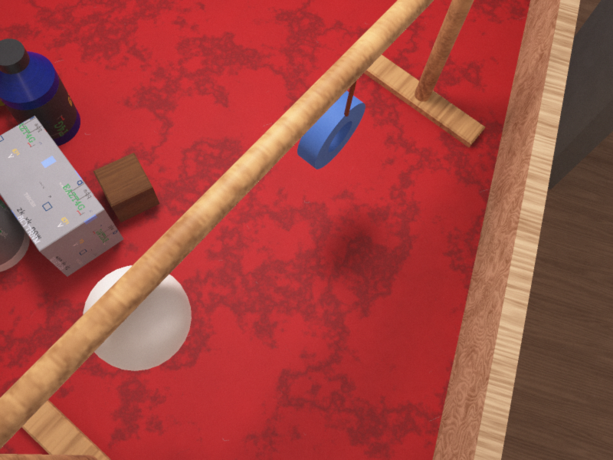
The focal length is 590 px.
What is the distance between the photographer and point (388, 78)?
0.693 m

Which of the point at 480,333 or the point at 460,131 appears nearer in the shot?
the point at 480,333

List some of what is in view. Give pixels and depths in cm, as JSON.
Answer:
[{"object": "box", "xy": [52, 199], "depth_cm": 54.0}, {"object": "ball", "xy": [145, 326], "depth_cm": 34.8}, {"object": "cube", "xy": [126, 187], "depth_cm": 58.7}]

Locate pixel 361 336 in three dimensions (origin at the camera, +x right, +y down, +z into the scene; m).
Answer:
(0.055, 0.107, 0.593)

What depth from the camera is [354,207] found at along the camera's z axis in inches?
25.34

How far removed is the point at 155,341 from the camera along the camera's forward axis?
13.89 inches

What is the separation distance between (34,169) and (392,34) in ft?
1.157

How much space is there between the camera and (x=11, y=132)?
56.2 centimetres

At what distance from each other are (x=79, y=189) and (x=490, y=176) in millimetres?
435

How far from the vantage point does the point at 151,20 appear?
0.716 metres

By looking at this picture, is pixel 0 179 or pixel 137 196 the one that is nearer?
pixel 0 179

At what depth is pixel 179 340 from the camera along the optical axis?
0.369m

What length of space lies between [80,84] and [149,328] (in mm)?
431

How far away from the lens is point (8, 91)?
0.560m

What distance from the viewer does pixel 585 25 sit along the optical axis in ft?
5.548

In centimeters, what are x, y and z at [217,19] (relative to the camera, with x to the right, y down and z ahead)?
(-10.8, -25.7, 72.2)

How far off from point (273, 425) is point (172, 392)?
10.2 cm
